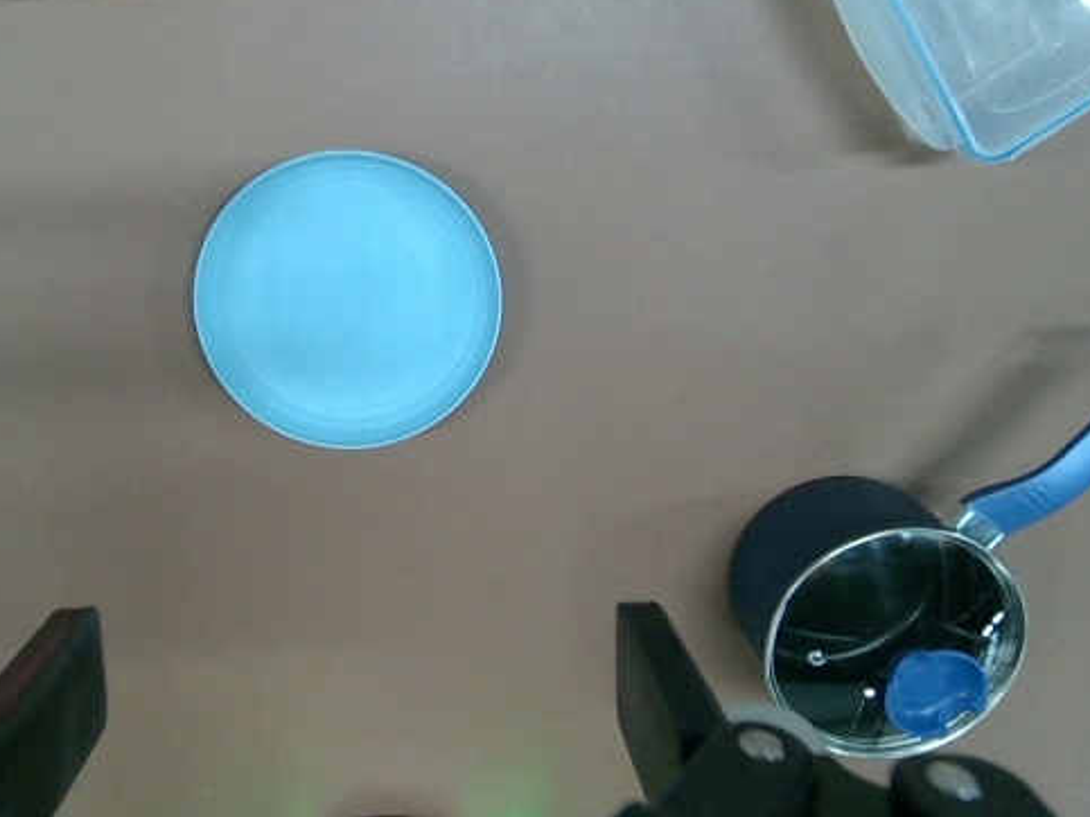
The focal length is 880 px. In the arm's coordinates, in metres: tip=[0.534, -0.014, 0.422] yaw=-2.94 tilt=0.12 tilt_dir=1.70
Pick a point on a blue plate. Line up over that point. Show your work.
Blue plate: pixel (348, 278)
Where the gripper would land: (403, 238)
Error right in the image ≈ -0.037 m
Error up in the image ≈ -0.026 m
Image right, in the arm's axes = (cos(yaw), sin(yaw)) = (cos(-2.94), sin(-2.94)) = (-0.980, -0.200)
Image up, in the arm's axes = (-sin(yaw), cos(yaw)) = (0.200, -0.980)
Move = error right · image right + error up · image up = -0.037 · (-0.980, -0.200) + (-0.026) · (0.200, -0.980) = (0.031, 0.033) m
Goal = tip + move = (0.534, -0.014) + (0.031, 0.033) = (0.565, 0.019) m
Distance to move = √(0.031² + 0.033²) = 0.045 m
Already lined up (within 0.02 m)? 0.045 ≥ 0.02, so no
